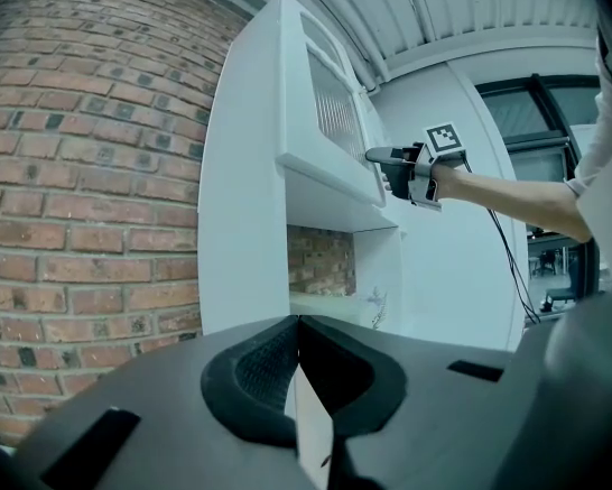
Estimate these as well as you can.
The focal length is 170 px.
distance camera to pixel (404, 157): 27.9 centimetres.
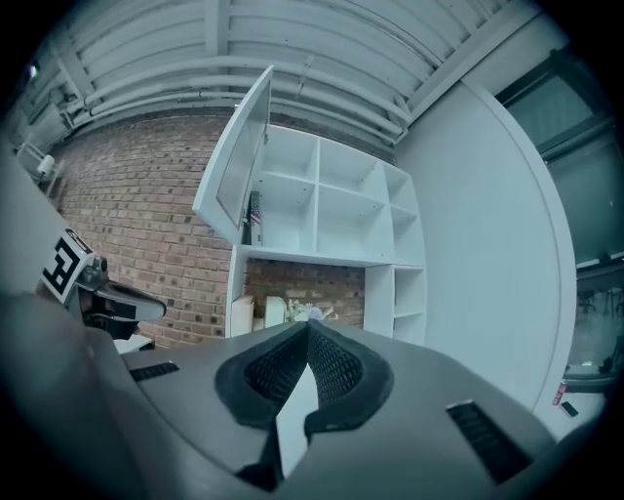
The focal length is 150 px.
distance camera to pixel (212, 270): 69.6 centimetres.
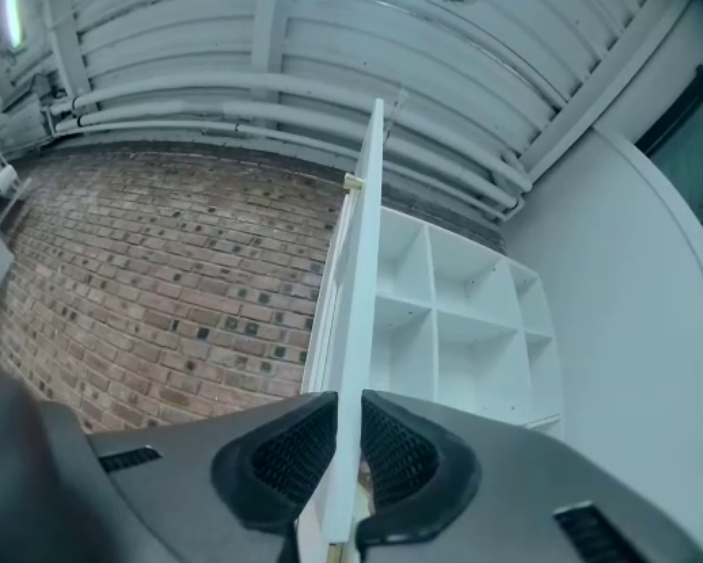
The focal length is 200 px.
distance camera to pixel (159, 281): 62.2 centimetres.
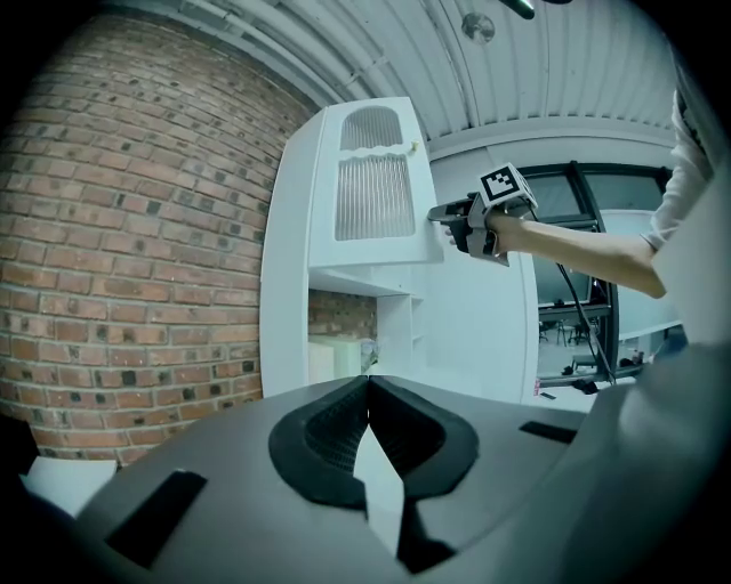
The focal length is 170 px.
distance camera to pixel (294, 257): 40.4 centimetres.
